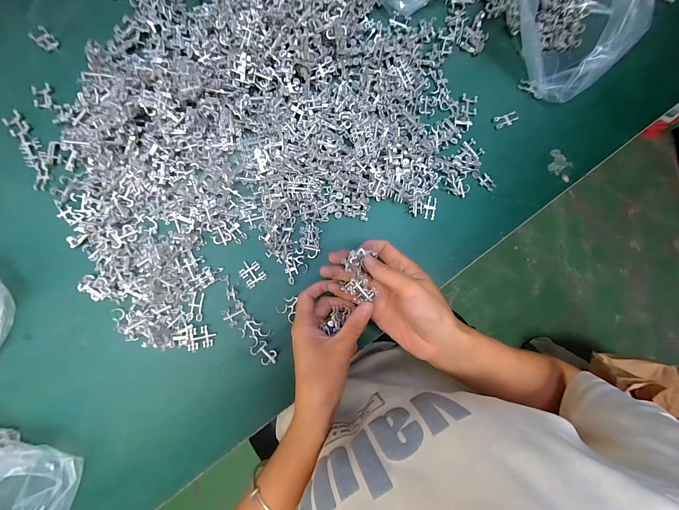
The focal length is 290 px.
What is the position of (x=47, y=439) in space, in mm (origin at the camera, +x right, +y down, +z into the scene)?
(-322, 203, 317)

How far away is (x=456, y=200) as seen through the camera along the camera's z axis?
1.216 ft

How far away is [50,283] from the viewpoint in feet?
1.070

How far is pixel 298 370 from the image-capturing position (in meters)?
0.263

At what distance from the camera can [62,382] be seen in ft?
1.066

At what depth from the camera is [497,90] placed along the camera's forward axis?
385 millimetres

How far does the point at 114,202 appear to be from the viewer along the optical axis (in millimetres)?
328

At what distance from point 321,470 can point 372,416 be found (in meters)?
0.057

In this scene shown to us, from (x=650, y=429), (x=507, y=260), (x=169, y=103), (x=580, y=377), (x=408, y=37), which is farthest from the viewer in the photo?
(x=507, y=260)

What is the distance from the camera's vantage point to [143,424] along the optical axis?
334mm

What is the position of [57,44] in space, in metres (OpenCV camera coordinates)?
(-0.340, -0.254, 0.347)

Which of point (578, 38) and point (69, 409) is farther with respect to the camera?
point (578, 38)

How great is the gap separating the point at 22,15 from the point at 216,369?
0.483m

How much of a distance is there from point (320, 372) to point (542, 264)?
1224 mm

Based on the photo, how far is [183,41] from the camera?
0.346 m

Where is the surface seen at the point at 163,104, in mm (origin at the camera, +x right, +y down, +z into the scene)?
(-190, -162, 310)

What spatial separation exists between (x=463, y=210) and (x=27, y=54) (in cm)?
56.2

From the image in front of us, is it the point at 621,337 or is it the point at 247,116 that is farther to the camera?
the point at 621,337

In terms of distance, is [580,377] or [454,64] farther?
[454,64]

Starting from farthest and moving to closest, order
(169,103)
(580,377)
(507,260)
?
(507,260) > (169,103) > (580,377)

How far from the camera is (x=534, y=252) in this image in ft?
3.787

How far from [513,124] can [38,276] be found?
60.7 centimetres
